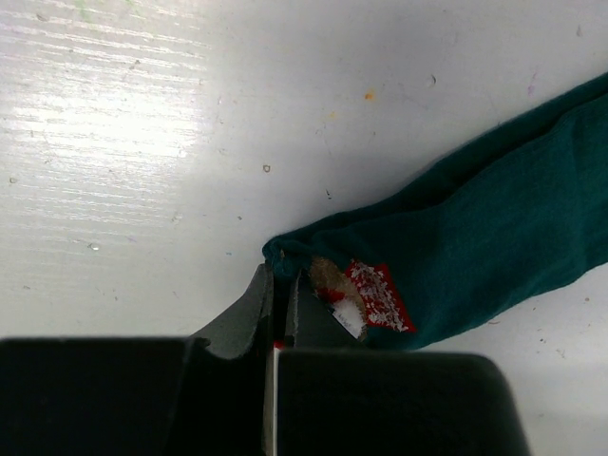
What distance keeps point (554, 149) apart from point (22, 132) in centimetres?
18.5

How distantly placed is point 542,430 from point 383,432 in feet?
0.979

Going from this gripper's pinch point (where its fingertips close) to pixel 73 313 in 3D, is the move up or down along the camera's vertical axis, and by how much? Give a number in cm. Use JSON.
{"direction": "down", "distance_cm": 1.9}

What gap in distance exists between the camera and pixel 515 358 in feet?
0.681

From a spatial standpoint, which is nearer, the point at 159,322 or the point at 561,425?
the point at 159,322

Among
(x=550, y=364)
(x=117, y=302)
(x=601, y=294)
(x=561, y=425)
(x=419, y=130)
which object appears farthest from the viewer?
(x=561, y=425)

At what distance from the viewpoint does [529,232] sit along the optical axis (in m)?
0.152

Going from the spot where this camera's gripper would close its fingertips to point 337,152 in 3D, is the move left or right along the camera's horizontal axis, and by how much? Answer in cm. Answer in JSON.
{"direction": "right", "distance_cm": 1.9}

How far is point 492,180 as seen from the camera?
0.457ft

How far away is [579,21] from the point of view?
0.119 meters

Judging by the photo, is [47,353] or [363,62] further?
[363,62]

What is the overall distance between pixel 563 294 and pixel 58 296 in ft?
0.776

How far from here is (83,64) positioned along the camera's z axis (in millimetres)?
112

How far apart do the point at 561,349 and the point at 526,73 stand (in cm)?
16.1

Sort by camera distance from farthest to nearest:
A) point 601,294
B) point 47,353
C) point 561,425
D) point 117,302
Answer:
1. point 561,425
2. point 601,294
3. point 117,302
4. point 47,353

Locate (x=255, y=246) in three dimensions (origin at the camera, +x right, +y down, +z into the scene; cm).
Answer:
(-1.9, 0.7, 15.2)

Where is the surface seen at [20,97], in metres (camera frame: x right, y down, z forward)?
(-0.088, -0.042, 0.115)

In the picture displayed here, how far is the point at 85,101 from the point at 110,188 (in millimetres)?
31

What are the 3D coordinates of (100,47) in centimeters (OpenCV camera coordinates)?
(-6.1, -5.5, 11.0)

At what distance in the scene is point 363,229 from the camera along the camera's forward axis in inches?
5.76

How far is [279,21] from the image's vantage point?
4.37 inches

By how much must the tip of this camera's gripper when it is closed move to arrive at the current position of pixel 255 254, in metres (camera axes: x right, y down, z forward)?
(-0.014, -0.008, 0.005)

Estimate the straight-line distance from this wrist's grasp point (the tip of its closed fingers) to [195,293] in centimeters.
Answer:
4.4

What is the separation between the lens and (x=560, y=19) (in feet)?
0.387

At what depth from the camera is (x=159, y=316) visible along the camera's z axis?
0.547 feet

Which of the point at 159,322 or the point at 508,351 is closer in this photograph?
the point at 159,322

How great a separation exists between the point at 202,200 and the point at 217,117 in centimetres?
3.2
